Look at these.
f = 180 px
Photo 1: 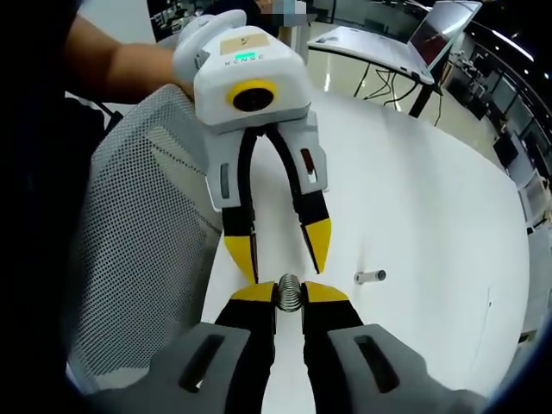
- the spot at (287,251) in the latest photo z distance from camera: 22.8 cm
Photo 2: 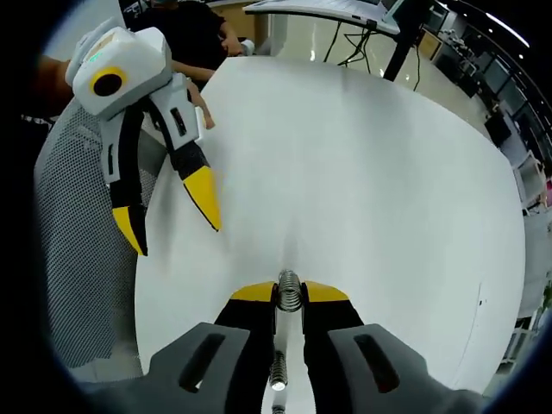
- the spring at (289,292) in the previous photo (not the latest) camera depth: 10.4 cm
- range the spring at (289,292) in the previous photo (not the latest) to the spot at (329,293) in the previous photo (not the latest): 2.7 cm
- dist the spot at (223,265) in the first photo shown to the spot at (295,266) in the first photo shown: 9.2 cm
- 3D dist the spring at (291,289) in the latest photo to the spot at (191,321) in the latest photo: 13.7 cm
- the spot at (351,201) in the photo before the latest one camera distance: 25.9 cm
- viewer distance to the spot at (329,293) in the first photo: 8.9 cm
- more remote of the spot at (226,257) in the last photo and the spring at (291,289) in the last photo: The spot at (226,257) in the last photo
